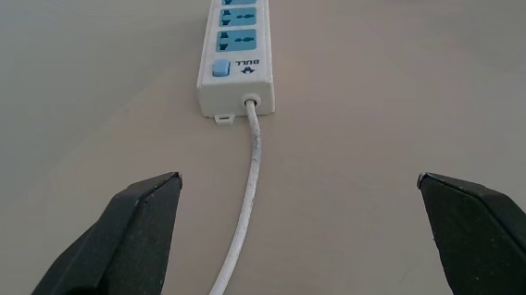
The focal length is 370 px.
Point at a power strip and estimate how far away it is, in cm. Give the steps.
Location: (237, 66)
Endpoints: (202, 56), (270, 52)
Span in pixels = √((270 - 202)² + (56 - 52)²) = 68 px
Actual span ≈ 5.3 cm
Depth = focal length × actual span / span in pixels = 370 × 5.3 / 68 = 28.8 cm
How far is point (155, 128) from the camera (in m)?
0.289
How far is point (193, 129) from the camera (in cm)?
28.5
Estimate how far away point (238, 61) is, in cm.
27.2
